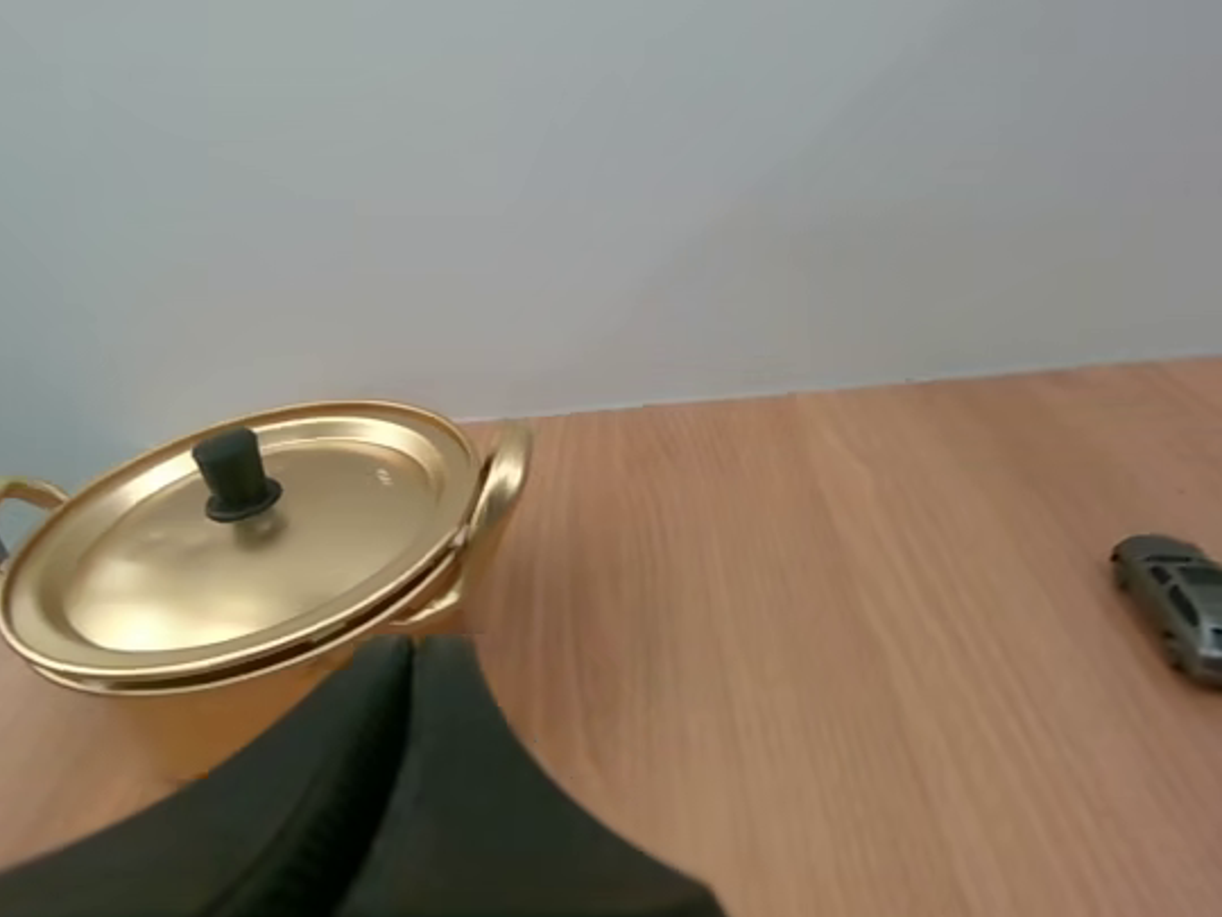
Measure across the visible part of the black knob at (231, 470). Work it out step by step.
Physical size ≈ 3.1 cm
Opposite edges: (215, 433), (251, 517)
Apparent size = √((251 − 215)² + (517 − 433)²) = 91 px
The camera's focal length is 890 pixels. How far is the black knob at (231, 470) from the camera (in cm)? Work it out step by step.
Depth = focal length × physical size ÷ apparent size = 890 × 3.1 ÷ 91 = 30.3 cm
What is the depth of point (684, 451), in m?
0.439
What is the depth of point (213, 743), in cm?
28.5
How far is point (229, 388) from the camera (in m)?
0.525
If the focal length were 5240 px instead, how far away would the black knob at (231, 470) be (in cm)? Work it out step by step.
Depth = focal length × physical size ÷ apparent size = 5240 × 3.1 ÷ 91 = 178.5 cm
